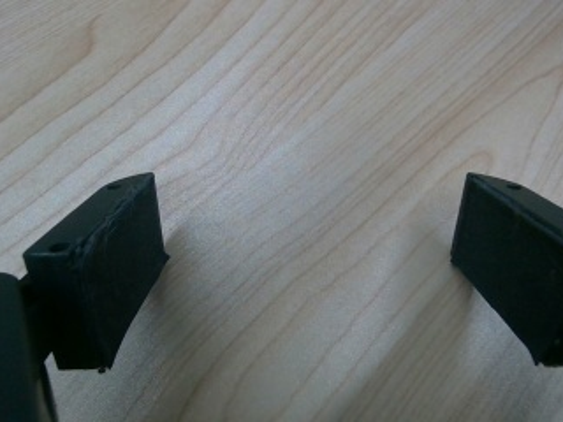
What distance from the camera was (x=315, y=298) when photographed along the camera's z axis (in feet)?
0.33

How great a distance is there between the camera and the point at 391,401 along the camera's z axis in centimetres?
9.2

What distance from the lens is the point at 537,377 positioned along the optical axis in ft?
0.31

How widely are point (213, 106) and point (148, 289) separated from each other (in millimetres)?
63

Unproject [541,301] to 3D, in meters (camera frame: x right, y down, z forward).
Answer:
(0.048, 0.017, 0.070)

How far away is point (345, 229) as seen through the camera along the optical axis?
0.357 feet

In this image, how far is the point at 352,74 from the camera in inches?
5.10

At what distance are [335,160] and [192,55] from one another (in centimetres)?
6.3

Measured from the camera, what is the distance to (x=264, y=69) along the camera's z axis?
130mm

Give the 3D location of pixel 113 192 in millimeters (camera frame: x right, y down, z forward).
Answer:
(-37, -4, 85)

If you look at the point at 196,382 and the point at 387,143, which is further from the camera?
the point at 387,143

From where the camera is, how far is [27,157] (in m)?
0.12

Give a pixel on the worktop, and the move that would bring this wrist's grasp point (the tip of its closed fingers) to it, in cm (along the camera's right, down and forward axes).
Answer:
(299,113), offset (0.0, -2.7, 1.6)

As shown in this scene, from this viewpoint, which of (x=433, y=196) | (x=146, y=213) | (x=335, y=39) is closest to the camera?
(x=146, y=213)

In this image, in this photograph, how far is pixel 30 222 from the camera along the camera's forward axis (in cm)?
10.9

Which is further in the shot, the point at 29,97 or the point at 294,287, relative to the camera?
the point at 29,97

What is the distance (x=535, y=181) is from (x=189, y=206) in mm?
105

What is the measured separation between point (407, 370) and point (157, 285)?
0.07m
